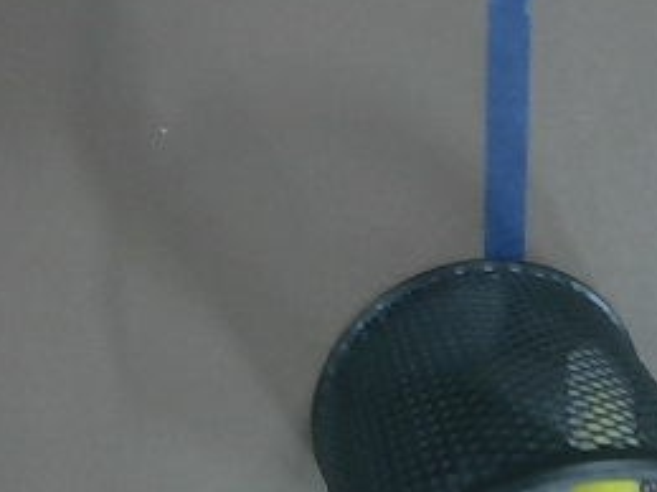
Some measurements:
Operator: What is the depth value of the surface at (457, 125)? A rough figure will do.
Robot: The surface at (457, 125) appears at a camera distance of 0.27 meters.
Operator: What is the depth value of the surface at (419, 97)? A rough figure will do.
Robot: The surface at (419, 97) appears at a camera distance of 0.27 meters.
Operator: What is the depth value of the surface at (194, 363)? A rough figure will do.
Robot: The surface at (194, 363) appears at a camera distance of 0.29 meters.
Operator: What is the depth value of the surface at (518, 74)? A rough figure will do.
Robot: The surface at (518, 74) appears at a camera distance of 0.27 meters.
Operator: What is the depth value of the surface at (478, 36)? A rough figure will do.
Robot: The surface at (478, 36) appears at a camera distance of 0.26 meters.
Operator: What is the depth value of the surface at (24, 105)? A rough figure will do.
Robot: The surface at (24, 105) appears at a camera distance of 0.26 meters.
